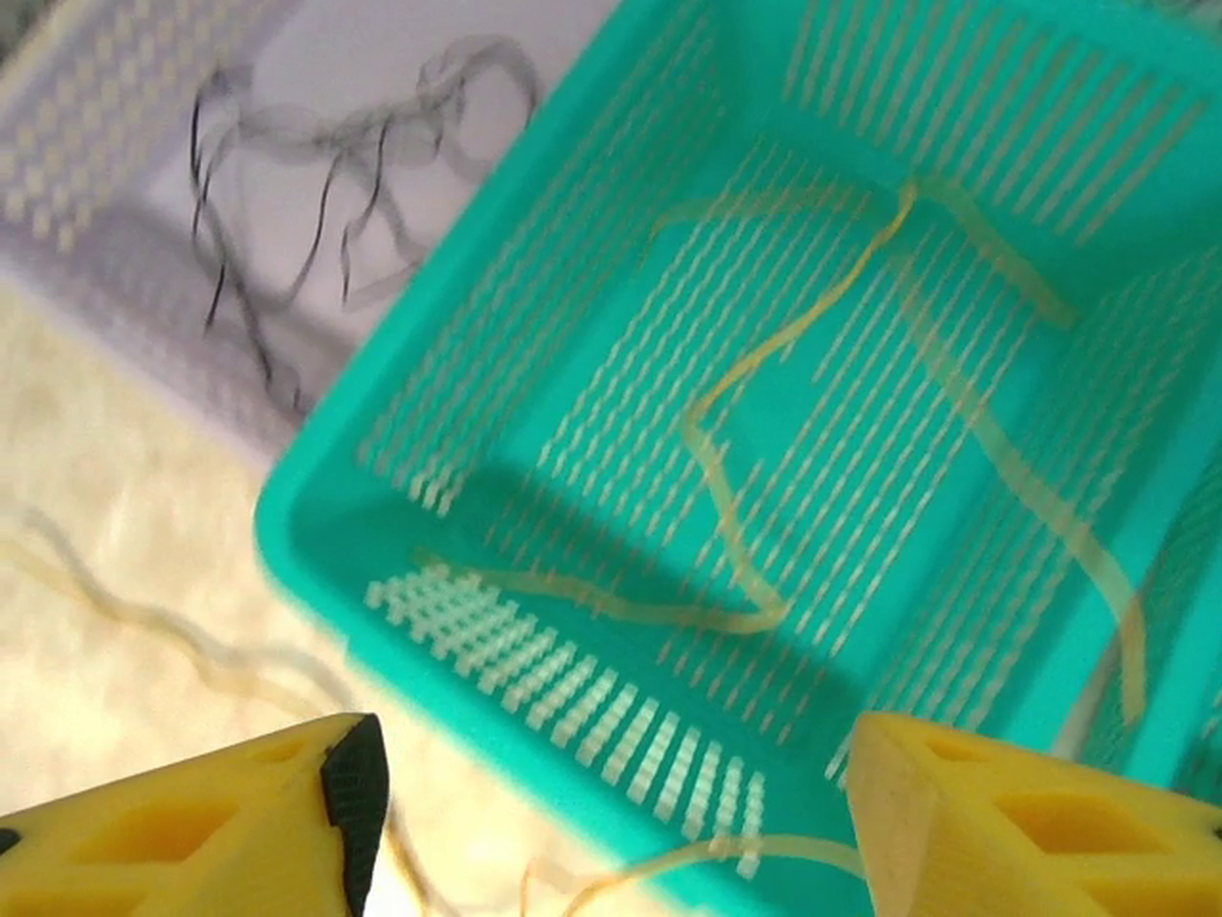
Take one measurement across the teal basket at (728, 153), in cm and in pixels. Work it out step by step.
Actual size ~ 26.1 cm
Edges: (513, 150), (1122, 602)
Size in the image = sqrt((1122 - 513)**2 + (602 - 150)**2) = 758 px
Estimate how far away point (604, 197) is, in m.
0.329
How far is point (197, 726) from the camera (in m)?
0.356
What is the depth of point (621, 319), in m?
0.375
